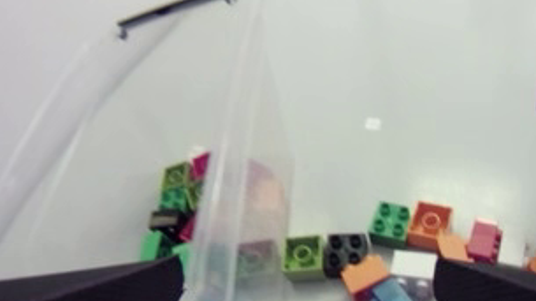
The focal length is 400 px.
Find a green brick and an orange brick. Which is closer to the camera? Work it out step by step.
Green brick: at (391, 213), depth ~ 32.0 cm
Orange brick: at (364, 273), depth ~ 27.8 cm
Comparison: 27.8 < 32.0
Answer: orange brick
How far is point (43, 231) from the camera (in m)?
0.303
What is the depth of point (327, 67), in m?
0.504
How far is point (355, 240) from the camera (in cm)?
31.3
